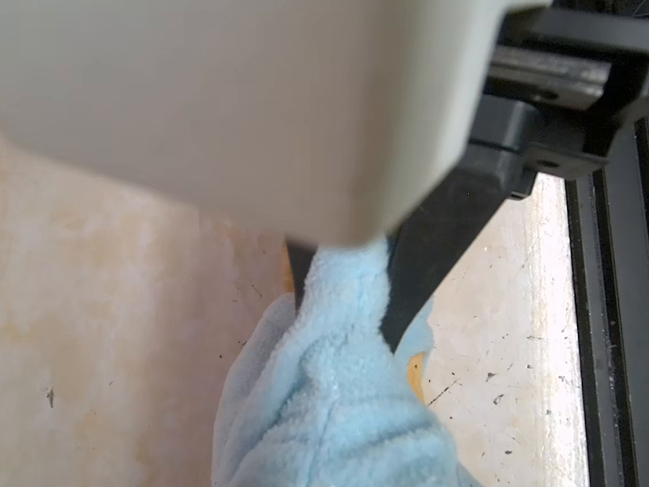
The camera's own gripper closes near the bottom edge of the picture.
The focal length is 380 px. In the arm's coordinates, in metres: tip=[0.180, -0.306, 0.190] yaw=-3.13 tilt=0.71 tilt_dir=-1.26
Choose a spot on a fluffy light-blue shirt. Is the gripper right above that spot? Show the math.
Fluffy light-blue shirt: pixel (332, 410)
Going straight down, the gripper lands at: (331, 483)
Offset right in the image ≈ 0.003 m
Offset up in the image ≈ 0.017 m
Image right, in the arm's axes = (cos(yaw), sin(yaw)) = (cos(-3.13), sin(-3.13)) = (-1.000, -0.012)
Image up, in the arm's axes = (-sin(yaw), cos(yaw)) = (0.012, -1.000)
Move = offset right * image right + offset up * image up = 0.003 * (-1.000, -0.012) + 0.017 * (0.012, -1.000) = (-0.003, -0.017) m
Goal = tip + move = (0.180, -0.306) + (-0.003, -0.017) = (0.177, -0.323) m
Length of the move = sqrt((-0.003)^2 + (-0.017)^2) = 0.017 m
Lined up (within 0.02 m)? 0.017 < 0.02, so yes
